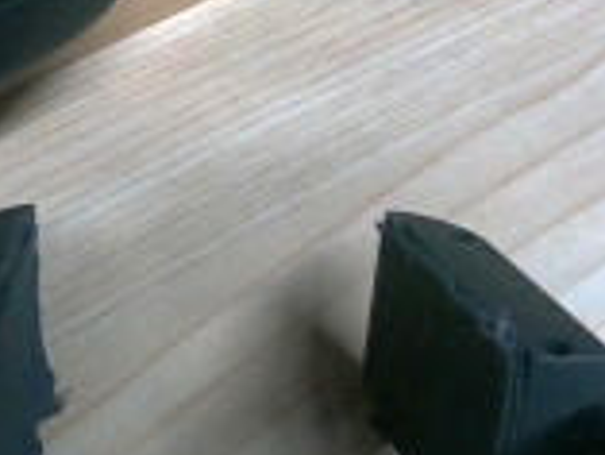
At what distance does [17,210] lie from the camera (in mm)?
89

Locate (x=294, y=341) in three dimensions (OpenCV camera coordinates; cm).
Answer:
(-0.1, 1.5, 11.3)

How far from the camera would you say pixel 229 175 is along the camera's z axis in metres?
0.125

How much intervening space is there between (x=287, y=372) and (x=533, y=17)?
3.17 inches

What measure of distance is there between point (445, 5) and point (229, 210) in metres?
0.058

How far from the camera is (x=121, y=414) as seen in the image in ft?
0.337

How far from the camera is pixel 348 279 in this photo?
0.120 meters

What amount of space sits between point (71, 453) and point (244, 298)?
0.031m

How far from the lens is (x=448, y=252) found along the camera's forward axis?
8.8 cm

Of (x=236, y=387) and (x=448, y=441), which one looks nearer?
(x=448, y=441)

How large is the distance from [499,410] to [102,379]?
5.2 centimetres

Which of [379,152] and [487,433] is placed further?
[379,152]

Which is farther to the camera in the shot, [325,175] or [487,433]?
[325,175]

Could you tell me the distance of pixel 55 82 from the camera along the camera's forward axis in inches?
5.05

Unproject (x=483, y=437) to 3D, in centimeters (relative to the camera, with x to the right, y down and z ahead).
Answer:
(1.5, 1.8, 7.6)

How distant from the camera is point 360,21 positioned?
0.147 m

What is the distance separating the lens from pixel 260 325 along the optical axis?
11.3cm

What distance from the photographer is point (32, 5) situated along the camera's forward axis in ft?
0.314

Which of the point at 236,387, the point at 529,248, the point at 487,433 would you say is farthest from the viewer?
the point at 529,248

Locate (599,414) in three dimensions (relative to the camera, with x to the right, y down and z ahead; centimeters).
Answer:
(2.4, 1.5, 7.4)

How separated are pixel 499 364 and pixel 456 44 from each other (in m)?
0.086

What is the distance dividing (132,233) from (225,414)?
0.096 ft

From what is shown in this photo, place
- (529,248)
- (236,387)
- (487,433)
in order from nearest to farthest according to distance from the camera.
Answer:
1. (487,433)
2. (236,387)
3. (529,248)
